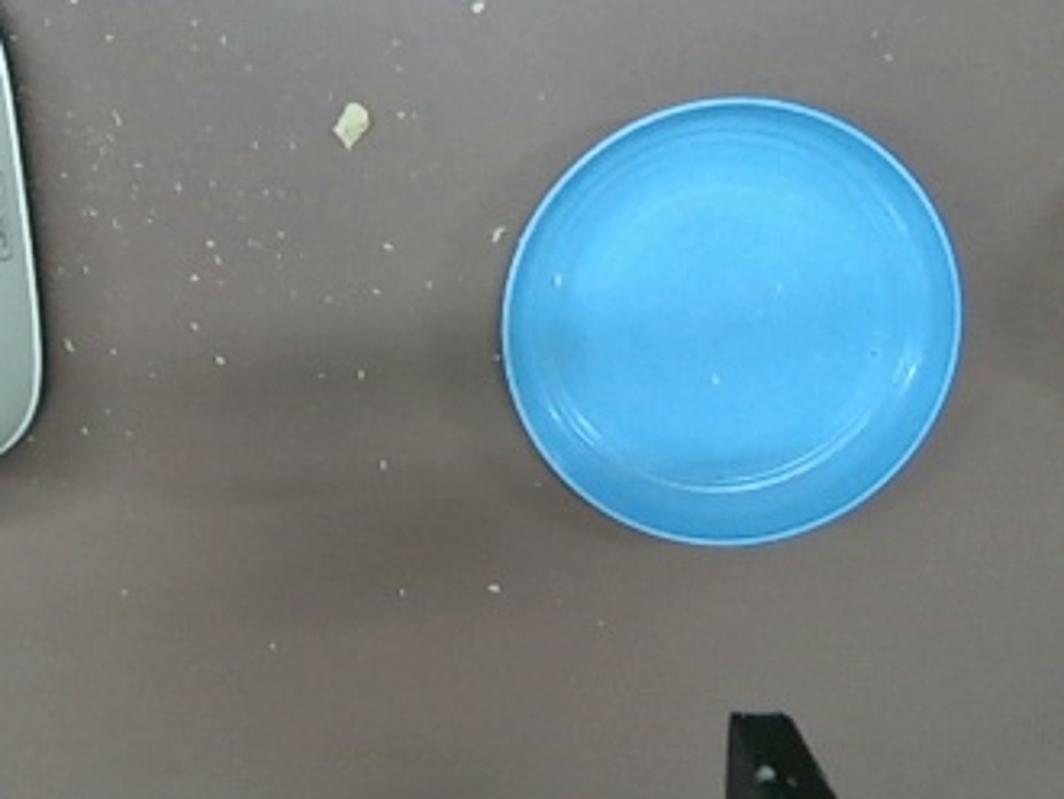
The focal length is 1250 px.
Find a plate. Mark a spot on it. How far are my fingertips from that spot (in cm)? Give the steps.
Where the fingertips would meet: at (363, 740), depth ≈ 16.4 cm
Plate: at (730, 294), depth ≈ 55.7 cm
Ahead = object depth − fingertip depth = 55.7 − 16.4 = 39.3 cm
Right of the fingertips ≈ 13.9 cm
Down from the fingertips ≈ -5.0 cm
Total distance = √(ahead² + right² + down²) = √(39.3² + 13.9² + (-5.0)²) = 42.0 cm
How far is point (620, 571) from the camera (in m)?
0.59
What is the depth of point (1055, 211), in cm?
55.5
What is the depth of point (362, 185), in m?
0.56
